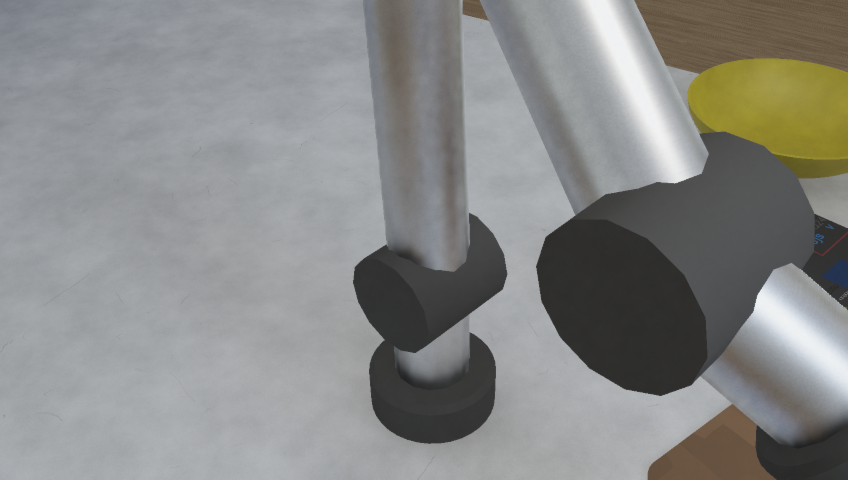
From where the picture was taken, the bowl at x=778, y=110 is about 89 cm away.
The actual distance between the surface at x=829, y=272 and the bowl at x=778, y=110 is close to 26 cm.
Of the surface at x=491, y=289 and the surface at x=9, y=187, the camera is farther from the surface at x=9, y=187.
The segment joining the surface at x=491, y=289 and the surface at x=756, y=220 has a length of 27 cm.
